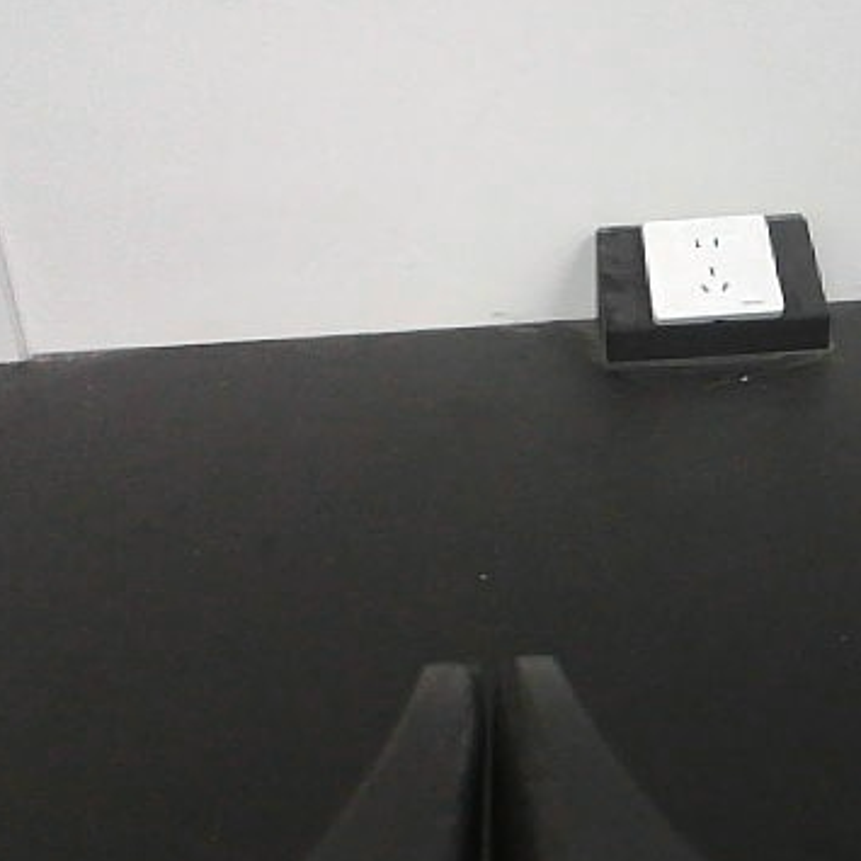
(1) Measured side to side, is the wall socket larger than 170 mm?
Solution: no
